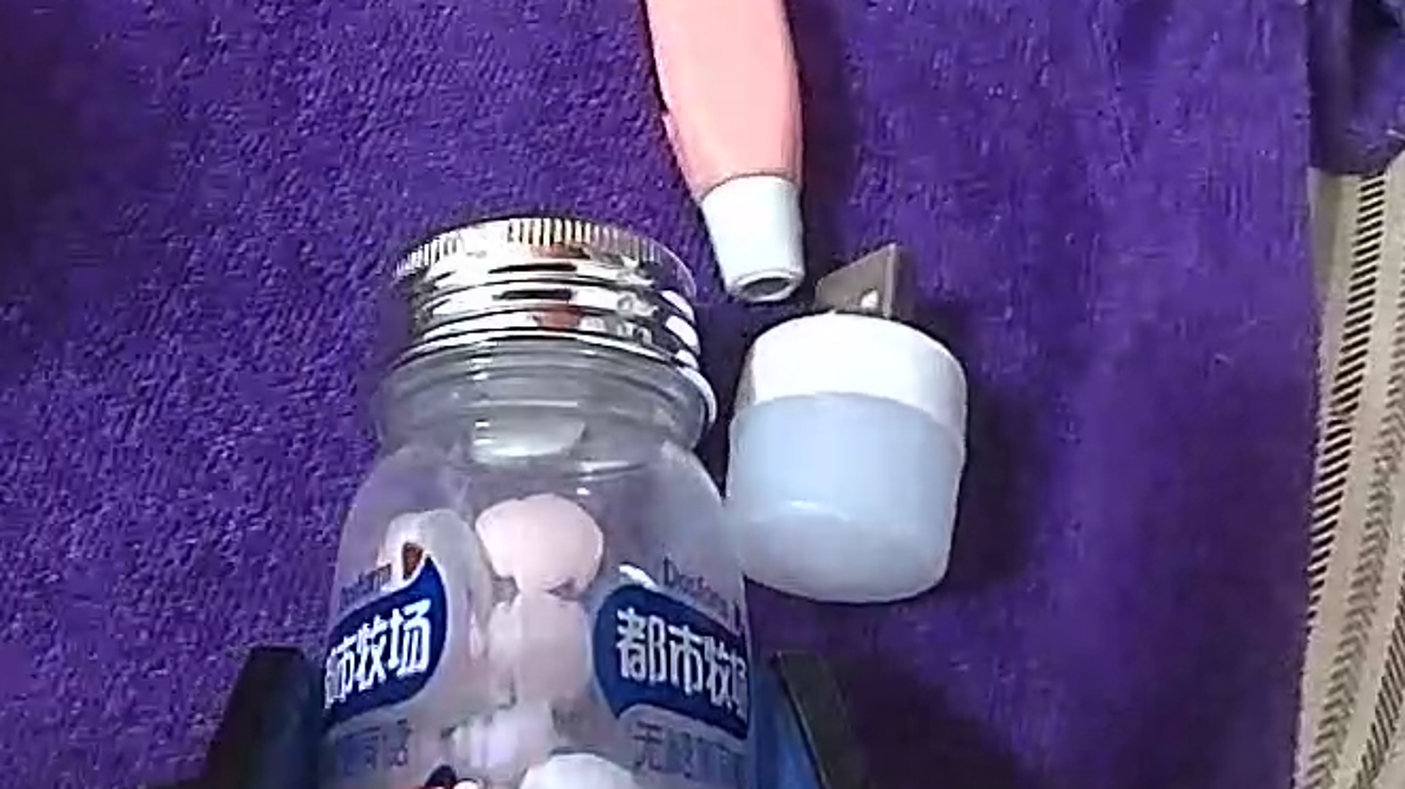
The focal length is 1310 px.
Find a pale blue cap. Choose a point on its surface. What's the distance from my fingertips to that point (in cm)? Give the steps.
Where the fingertips would meet: pixel (551, 714), depth: about 12.9 cm
Pale blue cap: pixel (845, 459), depth: about 11.6 cm
Forward = object depth - fingertip depth = 11.6 - 12.9 = -1.3 cm
Right of the fingertips: about 2.7 cm
Down from the fingertips: about -2.7 cm
Total distance = sqrt(forward^2 + right^2 + down^2) = sqrt((-1.3)^2 + 2.7^2 + (-2.7)^2) = 4.0 cm
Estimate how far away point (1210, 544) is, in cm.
10.7
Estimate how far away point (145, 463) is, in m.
0.14
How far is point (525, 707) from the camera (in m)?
0.10
